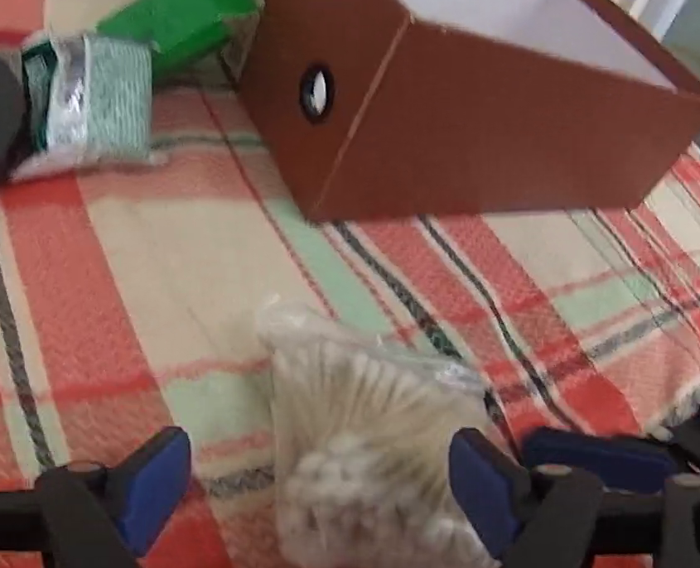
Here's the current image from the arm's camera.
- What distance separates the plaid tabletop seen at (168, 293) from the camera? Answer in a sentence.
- The camera is separated from the plaid tabletop seen at (168, 293) by 195 millimeters.
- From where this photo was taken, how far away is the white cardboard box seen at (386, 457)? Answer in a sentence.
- This image doesn't seem to have a white cardboard box in it.
